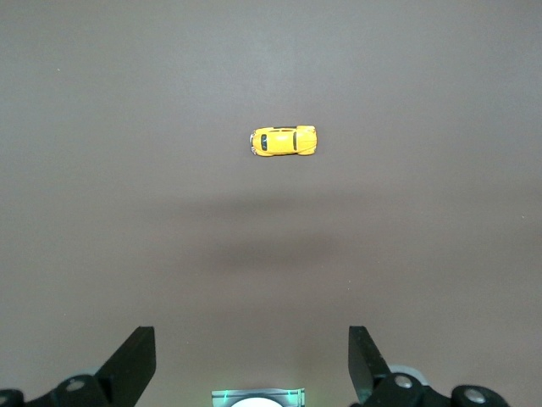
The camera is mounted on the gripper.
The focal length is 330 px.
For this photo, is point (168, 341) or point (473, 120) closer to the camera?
point (473, 120)
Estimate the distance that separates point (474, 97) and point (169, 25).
50.9 centimetres
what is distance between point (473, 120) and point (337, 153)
23.7 centimetres
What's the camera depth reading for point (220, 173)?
56.9 centimetres
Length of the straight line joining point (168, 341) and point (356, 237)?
42.3 centimetres
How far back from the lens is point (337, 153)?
56.4 centimetres
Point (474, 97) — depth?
54.3 centimetres
